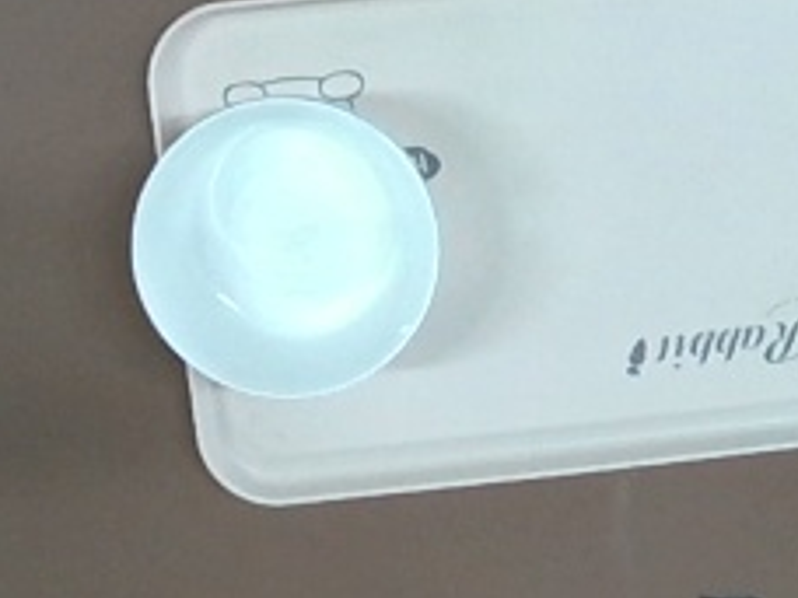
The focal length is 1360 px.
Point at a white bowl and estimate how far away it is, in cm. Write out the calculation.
Position in the image: (285, 222)
Edges: (134, 248), (439, 248)
Size in pixels = 439 - 134 = 305 px
Actual size ≈ 11.9 cm
Distance from the camera = focal length × actual size / size in pixels = 1360 × 11.9 / 305 = 53.1 cm
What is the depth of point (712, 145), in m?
0.58
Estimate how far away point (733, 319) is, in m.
0.59
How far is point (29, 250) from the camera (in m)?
0.58
